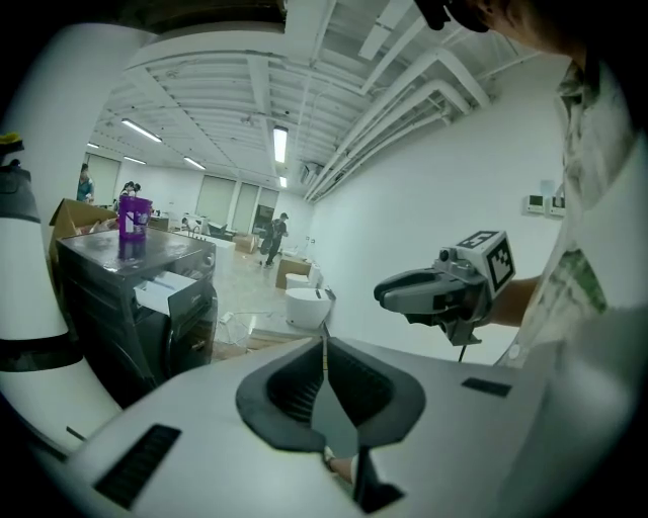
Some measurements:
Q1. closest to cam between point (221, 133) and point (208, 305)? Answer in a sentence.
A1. From the camera's viewpoint, the closer of point (221, 133) and point (208, 305) is point (208, 305).

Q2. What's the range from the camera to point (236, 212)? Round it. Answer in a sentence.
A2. Looking through the camera, point (236, 212) is about 4.7 m away.

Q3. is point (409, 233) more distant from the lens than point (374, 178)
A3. no

